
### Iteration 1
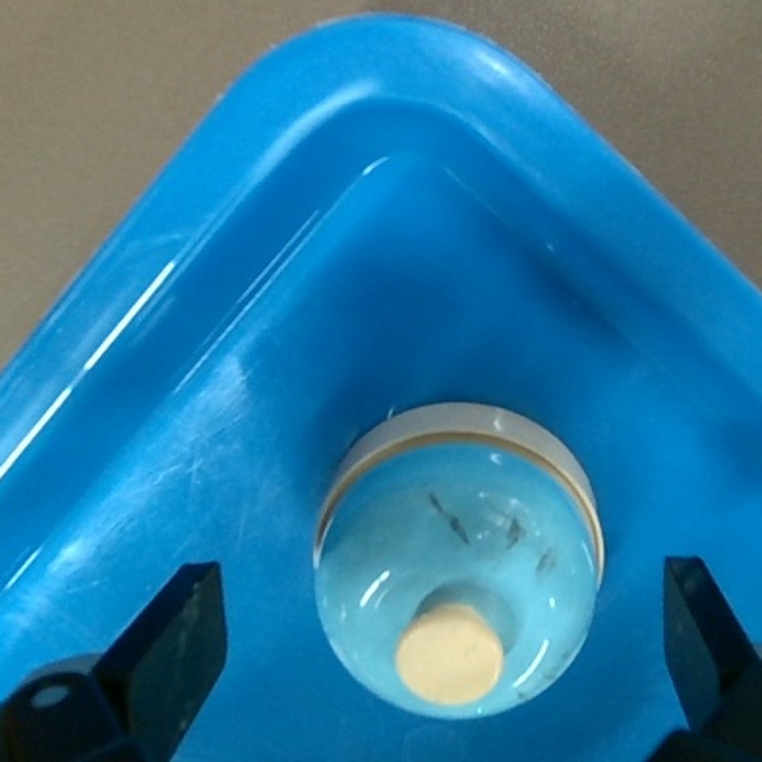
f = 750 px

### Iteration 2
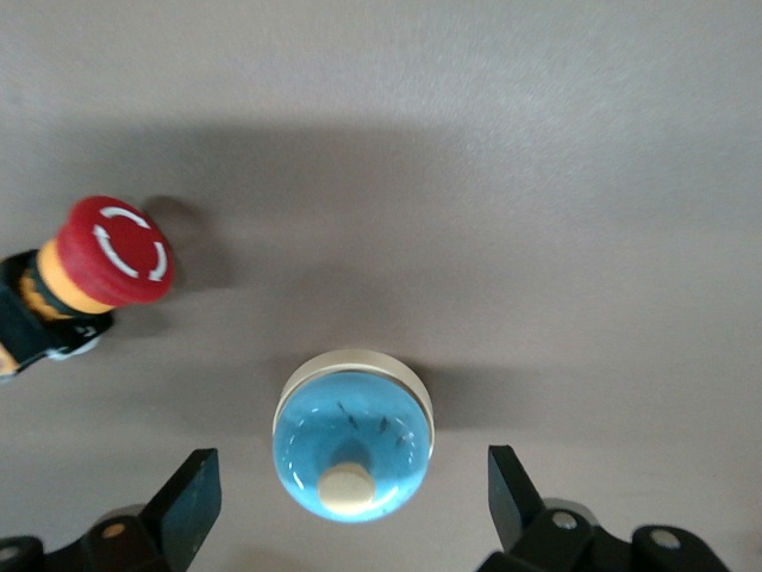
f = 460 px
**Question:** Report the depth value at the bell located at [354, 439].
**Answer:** 15.5 cm

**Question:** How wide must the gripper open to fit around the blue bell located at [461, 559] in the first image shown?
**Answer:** 5.9 cm

